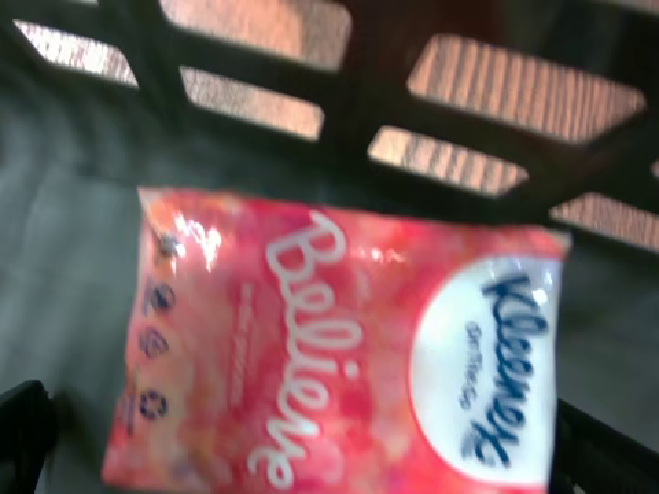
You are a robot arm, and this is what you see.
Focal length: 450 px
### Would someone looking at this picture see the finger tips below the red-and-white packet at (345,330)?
Yes.

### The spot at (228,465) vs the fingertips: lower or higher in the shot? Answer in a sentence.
The spot at (228,465) is lower in the shot.

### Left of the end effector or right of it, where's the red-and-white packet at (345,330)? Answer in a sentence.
The side of the gripper that the red-and-white packet at (345,330) is on is the right.

